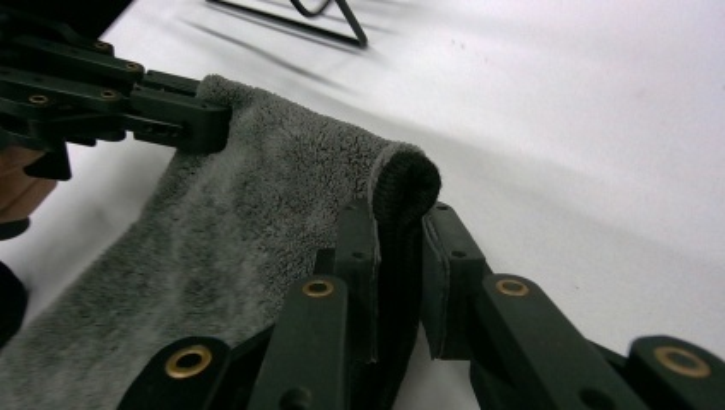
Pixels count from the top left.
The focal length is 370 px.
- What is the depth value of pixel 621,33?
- about 13.8cm
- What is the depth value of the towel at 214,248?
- about 14.6cm
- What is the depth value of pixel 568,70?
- about 14.1cm
